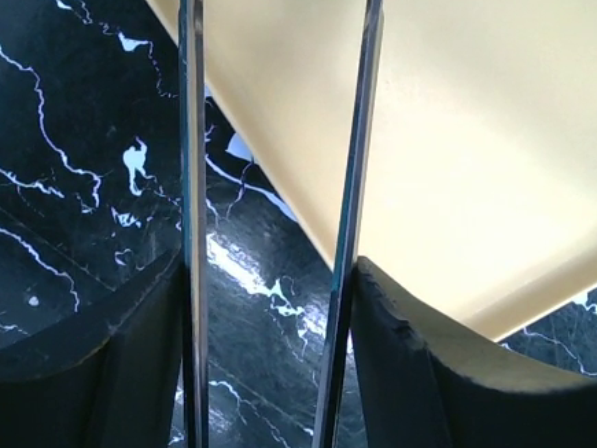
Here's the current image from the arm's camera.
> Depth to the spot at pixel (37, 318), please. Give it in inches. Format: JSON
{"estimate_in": 9.5}
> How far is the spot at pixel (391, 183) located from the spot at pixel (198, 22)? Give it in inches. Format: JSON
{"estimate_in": 3.9}
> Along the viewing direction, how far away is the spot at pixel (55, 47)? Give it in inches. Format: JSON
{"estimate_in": 8.1}
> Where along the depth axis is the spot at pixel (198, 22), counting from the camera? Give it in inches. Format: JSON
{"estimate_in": 7.8}
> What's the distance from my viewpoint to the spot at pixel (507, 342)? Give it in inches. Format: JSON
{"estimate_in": 9.6}
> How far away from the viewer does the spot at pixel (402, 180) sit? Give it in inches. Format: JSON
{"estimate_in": 8.6}
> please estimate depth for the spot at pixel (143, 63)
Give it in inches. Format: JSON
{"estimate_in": 8.2}
